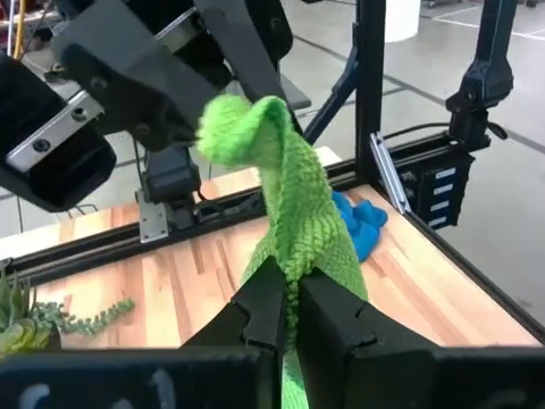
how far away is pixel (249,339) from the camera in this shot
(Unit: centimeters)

roughly 6.0 centimeters

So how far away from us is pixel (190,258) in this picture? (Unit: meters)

roughly 0.616 meters

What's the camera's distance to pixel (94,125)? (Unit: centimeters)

roughly 15.5 centimeters

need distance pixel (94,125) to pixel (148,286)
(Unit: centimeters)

roughly 46.8 centimeters

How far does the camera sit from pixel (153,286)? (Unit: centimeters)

roughly 57.4 centimeters

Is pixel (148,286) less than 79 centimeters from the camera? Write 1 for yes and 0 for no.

1

